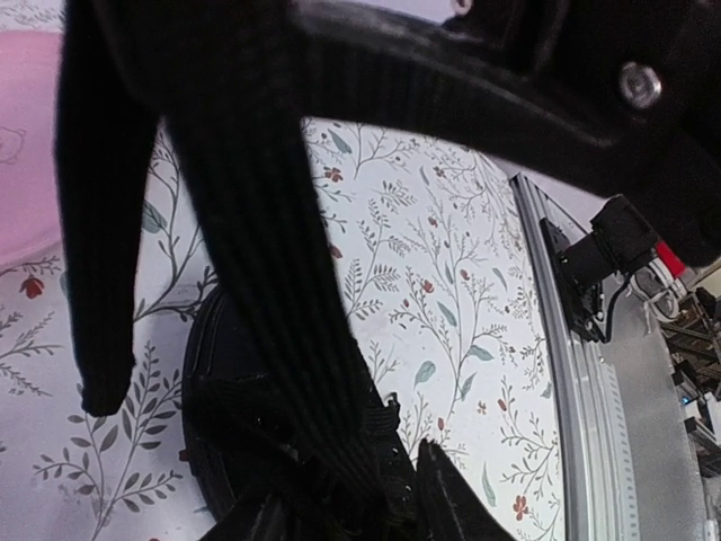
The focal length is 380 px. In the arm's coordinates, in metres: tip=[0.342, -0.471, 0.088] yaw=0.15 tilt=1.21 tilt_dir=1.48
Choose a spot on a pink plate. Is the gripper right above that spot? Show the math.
Pink plate: pixel (30, 233)
Where the gripper would land: (259, 484)
Offset right in the image ~ -0.139 m
Offset up in the image ~ 0.080 m
Image right, in the arm's axes = (cos(yaw), sin(yaw)) = (cos(0.15), sin(0.15)) = (0.989, 0.149)
Image up, in the arm's axes = (-sin(yaw), cos(yaw)) = (-0.149, 0.989)
Move = offset right * image right + offset up * image up = -0.139 * (0.989, 0.149) + 0.080 * (-0.149, 0.989) = (-0.149, 0.058) m
Goal = tip + move = (0.342, -0.471) + (-0.149, 0.058) = (0.193, -0.413) m
Distance to move = sqrt((-0.149)**2 + 0.058**2) = 0.160 m
Lined up (within 0.02 m)? 0.160 >= 0.02, so no
